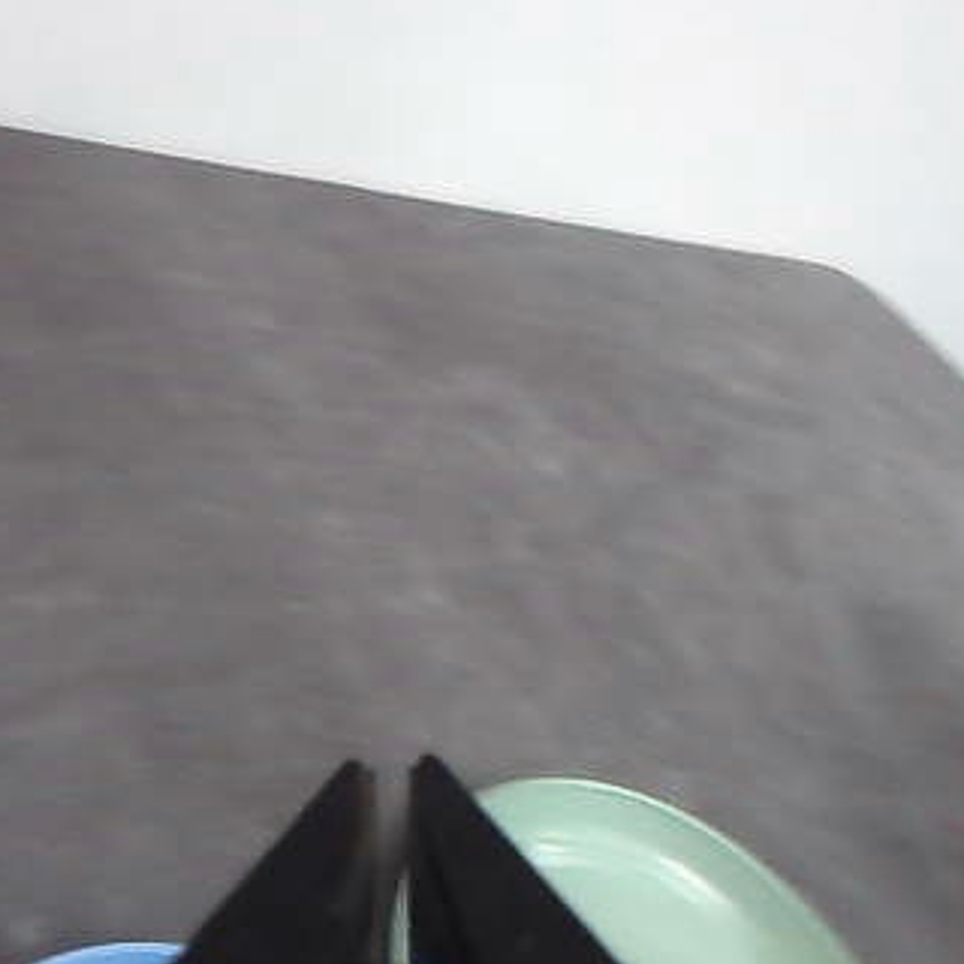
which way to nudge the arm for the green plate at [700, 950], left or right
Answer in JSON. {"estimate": "right"}
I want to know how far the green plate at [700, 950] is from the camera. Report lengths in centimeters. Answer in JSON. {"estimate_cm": 51.6}
